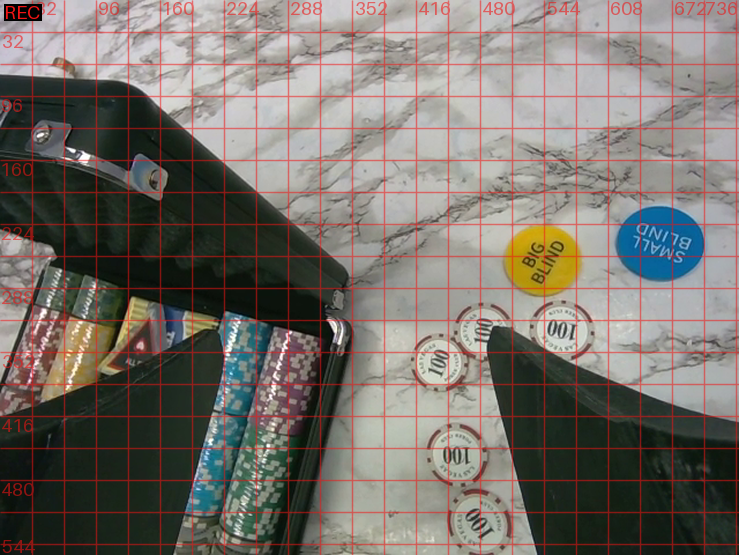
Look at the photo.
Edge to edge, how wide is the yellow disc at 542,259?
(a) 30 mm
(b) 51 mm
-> b
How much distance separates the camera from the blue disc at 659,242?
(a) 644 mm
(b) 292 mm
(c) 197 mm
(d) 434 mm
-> b
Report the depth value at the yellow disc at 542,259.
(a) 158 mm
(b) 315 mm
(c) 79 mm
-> b
